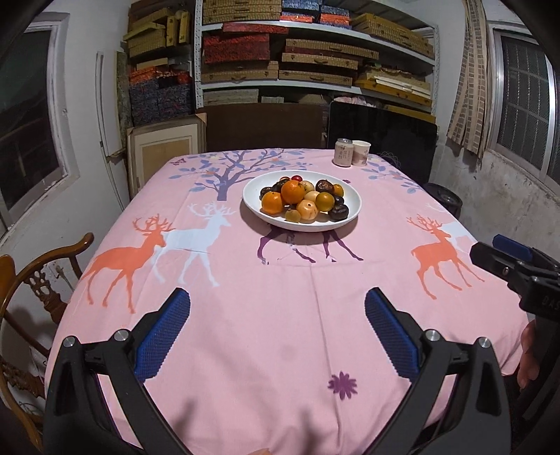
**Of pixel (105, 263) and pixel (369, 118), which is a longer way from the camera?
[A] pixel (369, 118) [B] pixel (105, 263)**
A

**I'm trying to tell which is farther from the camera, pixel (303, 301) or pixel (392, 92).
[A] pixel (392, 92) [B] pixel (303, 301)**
A

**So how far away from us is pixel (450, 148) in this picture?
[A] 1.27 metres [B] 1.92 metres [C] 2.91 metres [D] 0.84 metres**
A

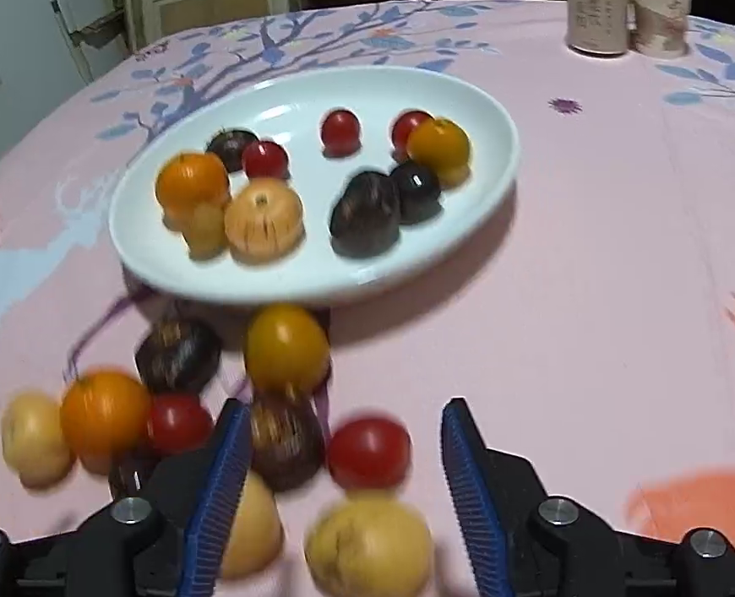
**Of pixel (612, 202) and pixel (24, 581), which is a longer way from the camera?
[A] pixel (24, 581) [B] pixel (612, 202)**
B

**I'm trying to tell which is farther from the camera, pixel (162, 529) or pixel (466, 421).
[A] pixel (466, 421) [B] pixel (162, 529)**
A

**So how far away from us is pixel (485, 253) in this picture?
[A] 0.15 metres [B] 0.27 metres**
B

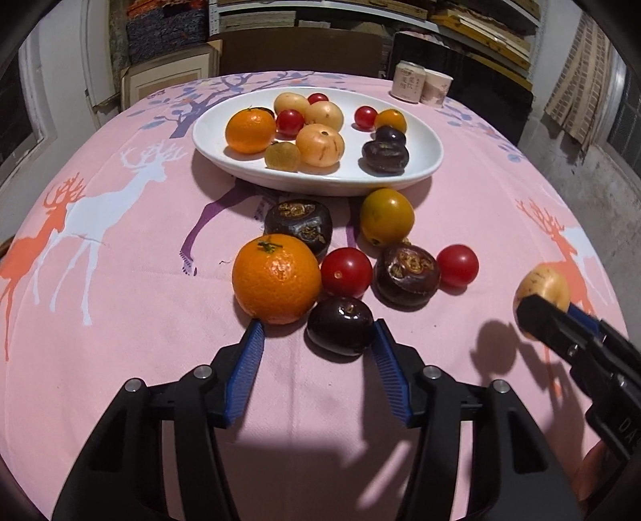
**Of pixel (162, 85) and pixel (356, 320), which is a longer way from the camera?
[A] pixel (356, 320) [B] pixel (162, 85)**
B

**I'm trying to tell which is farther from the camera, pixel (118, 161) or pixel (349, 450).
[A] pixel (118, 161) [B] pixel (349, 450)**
A

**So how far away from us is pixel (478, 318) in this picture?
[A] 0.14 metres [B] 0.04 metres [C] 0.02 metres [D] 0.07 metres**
A

